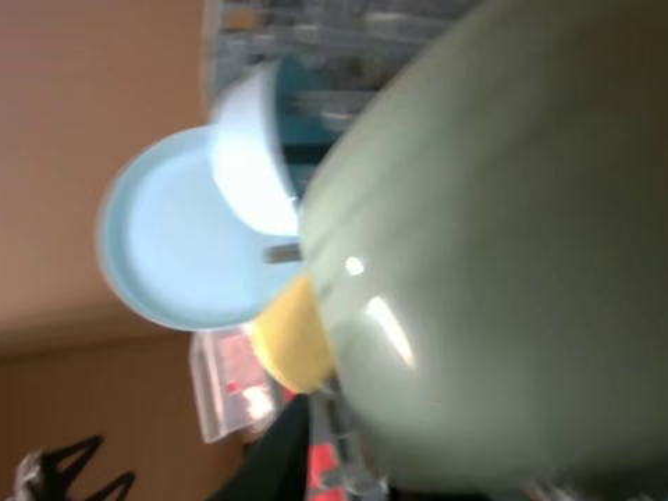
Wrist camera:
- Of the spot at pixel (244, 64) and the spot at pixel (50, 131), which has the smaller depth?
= spot at pixel (244, 64)
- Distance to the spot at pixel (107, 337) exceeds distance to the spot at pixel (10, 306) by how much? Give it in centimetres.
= 15.7
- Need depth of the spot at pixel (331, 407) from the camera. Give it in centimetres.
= 35.5
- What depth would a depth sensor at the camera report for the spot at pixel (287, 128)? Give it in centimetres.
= 24.3
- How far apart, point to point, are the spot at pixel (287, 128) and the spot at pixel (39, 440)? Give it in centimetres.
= 116.0
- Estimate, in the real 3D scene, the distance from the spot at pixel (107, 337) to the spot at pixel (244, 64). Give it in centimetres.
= 100.1
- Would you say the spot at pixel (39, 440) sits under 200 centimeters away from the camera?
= Yes.
